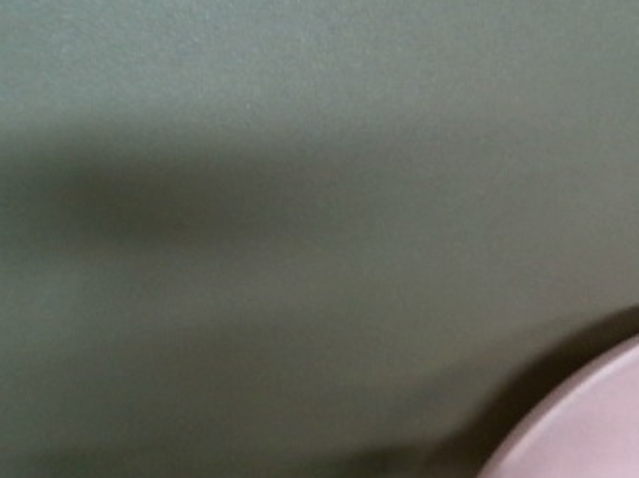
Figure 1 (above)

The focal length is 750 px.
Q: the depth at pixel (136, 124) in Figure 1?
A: around 177 mm
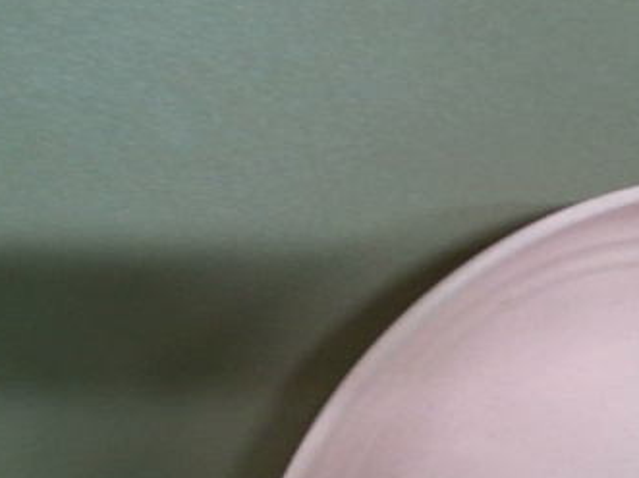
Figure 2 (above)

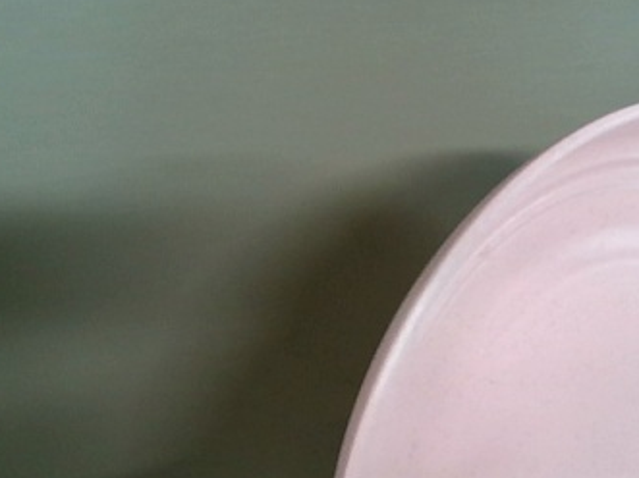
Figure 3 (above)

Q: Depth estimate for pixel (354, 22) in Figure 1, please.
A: around 181 mm
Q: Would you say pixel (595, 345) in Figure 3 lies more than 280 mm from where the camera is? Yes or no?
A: no
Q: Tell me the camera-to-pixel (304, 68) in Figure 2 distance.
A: around 152 mm
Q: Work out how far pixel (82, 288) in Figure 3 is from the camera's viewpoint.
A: around 196 mm
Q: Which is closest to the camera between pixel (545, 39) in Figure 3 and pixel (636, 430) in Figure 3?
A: pixel (636, 430) in Figure 3
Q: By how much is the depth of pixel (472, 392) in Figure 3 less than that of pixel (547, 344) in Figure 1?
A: 45 mm
